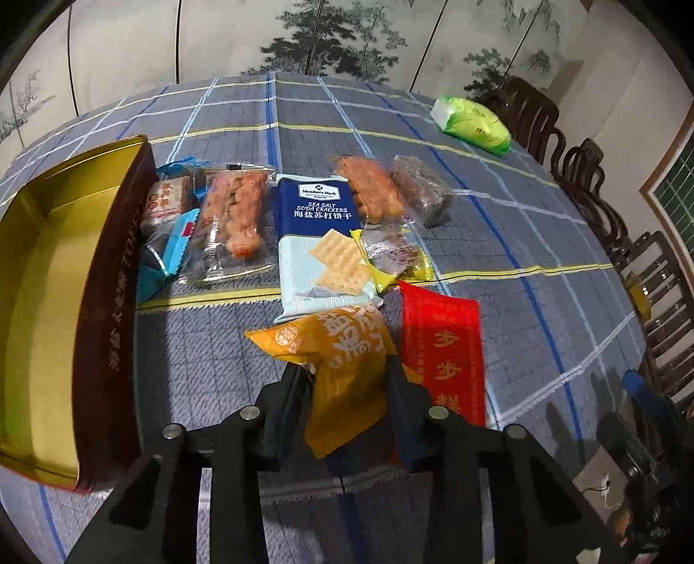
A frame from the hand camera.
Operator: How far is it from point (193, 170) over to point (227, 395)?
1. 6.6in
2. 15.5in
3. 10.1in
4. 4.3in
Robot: 1
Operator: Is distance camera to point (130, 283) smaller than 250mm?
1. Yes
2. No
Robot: 1
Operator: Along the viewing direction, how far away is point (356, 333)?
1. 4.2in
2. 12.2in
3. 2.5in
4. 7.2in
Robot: 1
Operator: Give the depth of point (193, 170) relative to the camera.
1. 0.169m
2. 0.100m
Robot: 1
